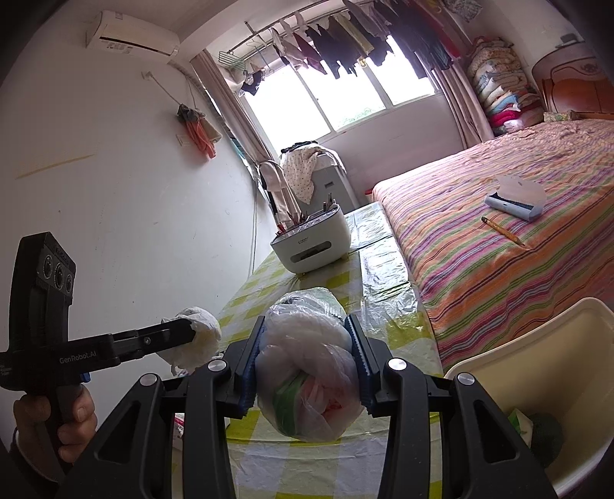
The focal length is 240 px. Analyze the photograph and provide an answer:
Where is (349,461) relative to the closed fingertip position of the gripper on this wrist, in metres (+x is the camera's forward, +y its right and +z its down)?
(0.019, 0.036, 0.139)

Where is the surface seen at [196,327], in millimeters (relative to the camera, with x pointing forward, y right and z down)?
(152, -79, 47)

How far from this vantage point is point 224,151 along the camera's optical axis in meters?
1.508

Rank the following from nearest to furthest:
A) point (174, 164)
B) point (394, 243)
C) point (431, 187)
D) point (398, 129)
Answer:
point (394, 243) → point (431, 187) → point (174, 164) → point (398, 129)

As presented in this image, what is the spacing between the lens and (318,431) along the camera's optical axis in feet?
0.253

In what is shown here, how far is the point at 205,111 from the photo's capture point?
1.410m

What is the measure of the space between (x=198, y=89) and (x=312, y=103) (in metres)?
1.448

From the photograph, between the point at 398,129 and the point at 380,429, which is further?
the point at 398,129

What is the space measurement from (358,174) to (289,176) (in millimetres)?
929

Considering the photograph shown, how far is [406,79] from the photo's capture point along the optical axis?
203.3cm

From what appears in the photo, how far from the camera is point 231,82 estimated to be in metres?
2.064

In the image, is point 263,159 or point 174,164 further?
point 263,159

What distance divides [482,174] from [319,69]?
7.334ft

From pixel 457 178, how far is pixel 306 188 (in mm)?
1613

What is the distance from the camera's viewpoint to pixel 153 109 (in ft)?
2.973

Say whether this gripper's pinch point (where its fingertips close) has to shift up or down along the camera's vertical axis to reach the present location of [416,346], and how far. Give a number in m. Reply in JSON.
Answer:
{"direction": "down", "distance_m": 0.061}

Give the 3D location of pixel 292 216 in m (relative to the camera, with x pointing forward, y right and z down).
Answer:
(1.925, -0.123, -0.367)

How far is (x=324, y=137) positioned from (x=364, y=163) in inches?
22.08

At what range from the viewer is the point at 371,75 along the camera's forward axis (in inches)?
82.86

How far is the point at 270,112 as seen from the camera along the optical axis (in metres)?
2.470

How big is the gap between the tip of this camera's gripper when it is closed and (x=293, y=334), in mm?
41

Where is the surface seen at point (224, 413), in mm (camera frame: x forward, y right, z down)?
(63, -27, 50)

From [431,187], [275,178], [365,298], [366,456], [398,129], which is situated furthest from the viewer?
[398,129]

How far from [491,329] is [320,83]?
118.28 inches

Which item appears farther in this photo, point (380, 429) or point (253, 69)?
point (253, 69)

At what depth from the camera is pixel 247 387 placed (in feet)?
0.243

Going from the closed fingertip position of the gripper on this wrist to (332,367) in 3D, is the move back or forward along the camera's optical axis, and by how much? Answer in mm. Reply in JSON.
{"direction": "back", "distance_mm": 48}
